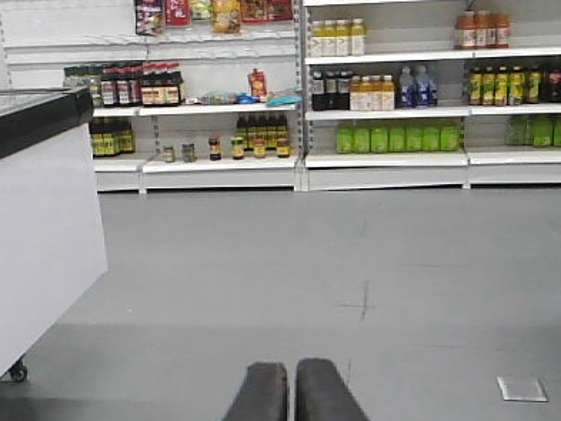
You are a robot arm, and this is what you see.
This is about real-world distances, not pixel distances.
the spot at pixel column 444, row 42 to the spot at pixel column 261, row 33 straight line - 100.8 cm
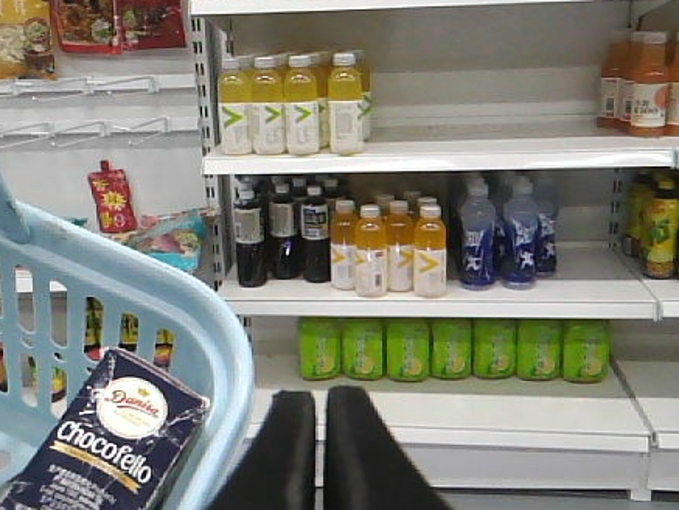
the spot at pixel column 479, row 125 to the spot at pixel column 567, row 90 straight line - 19.8 cm
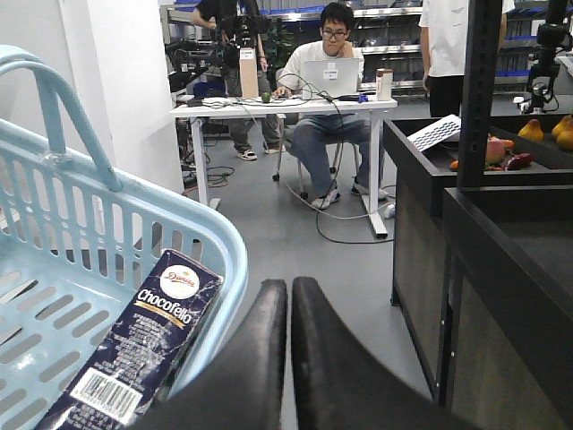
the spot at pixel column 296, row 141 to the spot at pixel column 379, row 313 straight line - 129.9 cm
